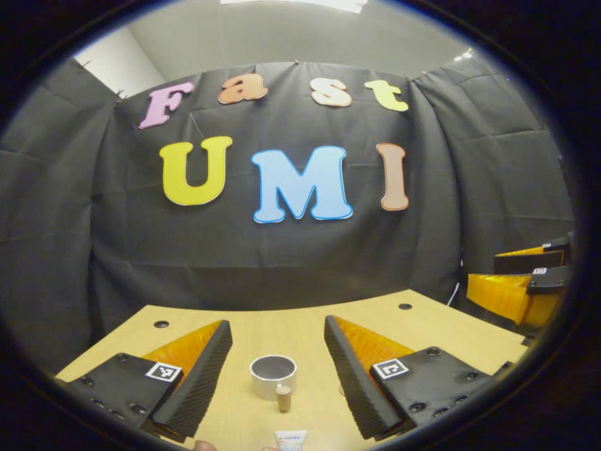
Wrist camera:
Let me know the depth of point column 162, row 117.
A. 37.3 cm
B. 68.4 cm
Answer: B
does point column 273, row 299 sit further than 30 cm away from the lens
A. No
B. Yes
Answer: B
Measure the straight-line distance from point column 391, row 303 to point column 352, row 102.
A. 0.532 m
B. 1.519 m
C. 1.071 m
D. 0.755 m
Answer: C
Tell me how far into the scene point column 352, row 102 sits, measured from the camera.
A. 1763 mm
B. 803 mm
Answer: B
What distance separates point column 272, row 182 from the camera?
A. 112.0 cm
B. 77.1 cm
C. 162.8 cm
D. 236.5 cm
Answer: B
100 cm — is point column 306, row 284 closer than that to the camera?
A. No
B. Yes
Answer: B
